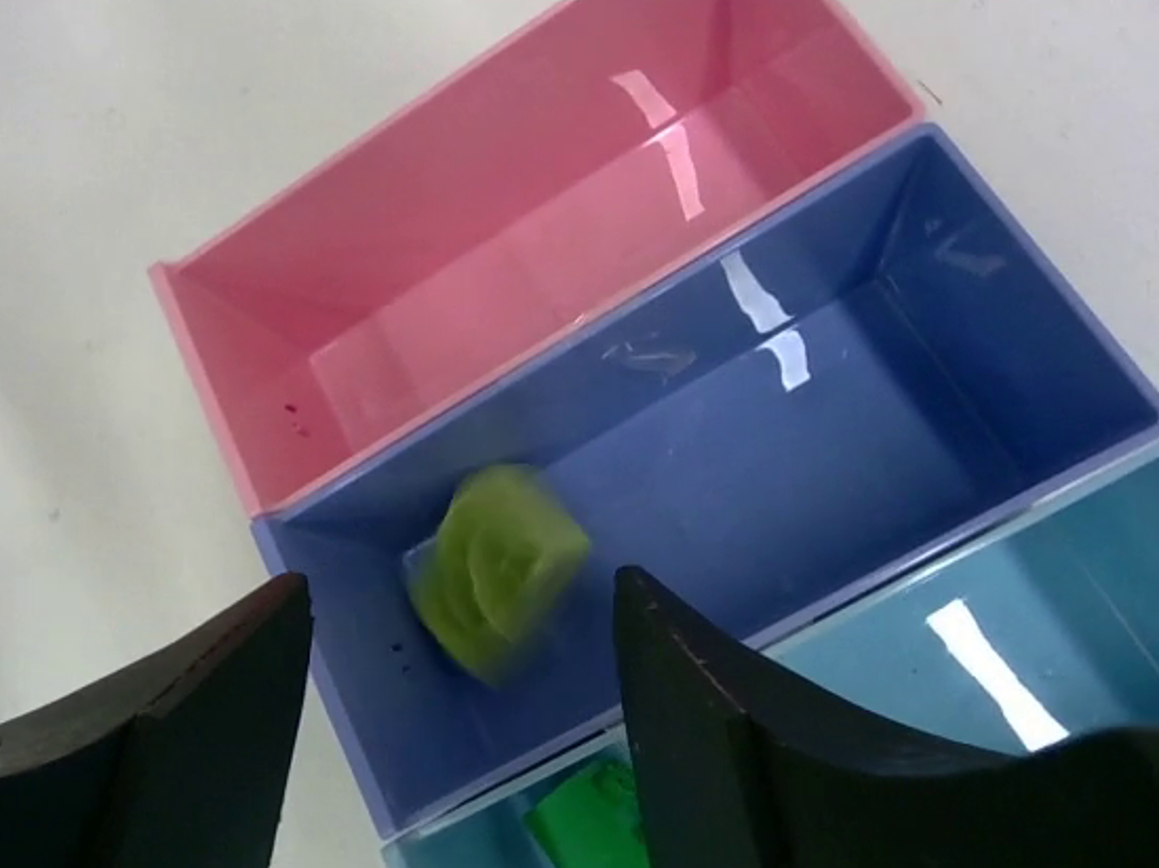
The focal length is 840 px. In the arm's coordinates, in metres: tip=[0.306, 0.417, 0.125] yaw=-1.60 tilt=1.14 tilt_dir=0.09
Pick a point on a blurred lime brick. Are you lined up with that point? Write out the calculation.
Blurred lime brick: pixel (498, 565)
Spot straight below the gripper: (540, 619)
Offset right in the image ≈ -0.007 m
Offset up in the image ≈ 0.013 m
Image right, in the arm's axes = (cos(yaw), sin(yaw)) = (cos(-1.60), sin(-1.60)) = (-0.029, -1.000)
Image up, in the arm's axes = (-sin(yaw), cos(yaw)) = (1.000, -0.029)
Move = offset right × image right + offset up × image up = -0.007 × (-0.029, -1.000) + 0.013 × (1.000, -0.029) = (0.013, 0.007) m
Target = tip + move = (0.306, 0.417) + (0.013, 0.007) = (0.319, 0.424) m
Length of the move = √(0.013² + 0.007²) = 0.015 m
Lined up (within 0.02 m)? 0.015 < 0.02, so yes
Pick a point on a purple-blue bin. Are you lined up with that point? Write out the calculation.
Purple-blue bin: pixel (909, 371)
Spot straight below the gripper: (540, 619)
Offset right in the image ≈ 0.098 m
Offset up in the image ≈ 0.062 m
Image right, in the arm's axes = (cos(yaw), sin(yaw)) = (cos(-1.60), sin(-1.60)) = (-0.029, -1.000)
Image up, in the arm's axes = (-sin(yaw), cos(yaw)) = (1.000, -0.029)
Move = offset right × image right + offset up × image up = 0.098 × (-0.029, -1.000) + 0.062 × (1.000, -0.029) = (0.059, -0.100) m
Target = tip + move = (0.306, 0.417) + (0.059, -0.100) = (0.365, 0.317) m
Length of the move = √(0.059² + (-0.100)²) = 0.116 m
Lined up (within 0.02 m)? 0.116 ≥ 0.02, so no
